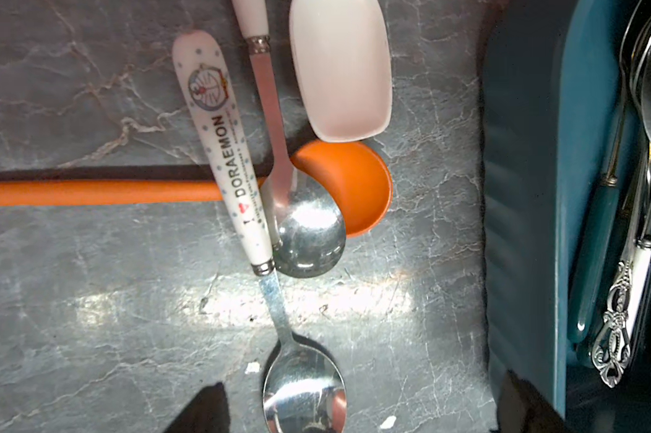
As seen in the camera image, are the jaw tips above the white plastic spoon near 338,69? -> No.
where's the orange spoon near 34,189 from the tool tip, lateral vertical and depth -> I'd say 0.113 meters left, 0.018 meters up and 0.061 meters forward.
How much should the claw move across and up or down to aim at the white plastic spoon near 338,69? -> The move is 0.010 meters left and 0.048 meters up.
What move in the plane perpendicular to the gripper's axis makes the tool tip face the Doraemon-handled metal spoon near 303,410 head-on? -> Shift 0.028 meters left and 0.084 meters down.
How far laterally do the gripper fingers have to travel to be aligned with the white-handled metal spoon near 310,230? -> About 0.022 meters left, I think.
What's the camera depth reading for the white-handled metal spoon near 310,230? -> Estimated at 0.168 meters.
